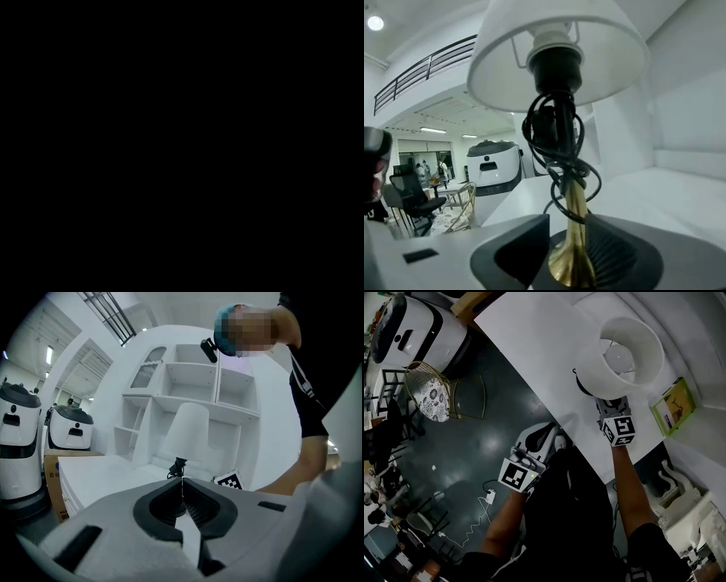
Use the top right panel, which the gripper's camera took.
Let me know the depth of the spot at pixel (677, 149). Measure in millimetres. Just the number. 306
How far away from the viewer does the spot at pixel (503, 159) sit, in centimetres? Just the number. 124.8
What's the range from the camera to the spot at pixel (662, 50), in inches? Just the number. 11.0
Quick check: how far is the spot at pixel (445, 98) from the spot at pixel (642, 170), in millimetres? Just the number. 3570
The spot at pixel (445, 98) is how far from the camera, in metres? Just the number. 2.554
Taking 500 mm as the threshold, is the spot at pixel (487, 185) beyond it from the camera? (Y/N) Y.
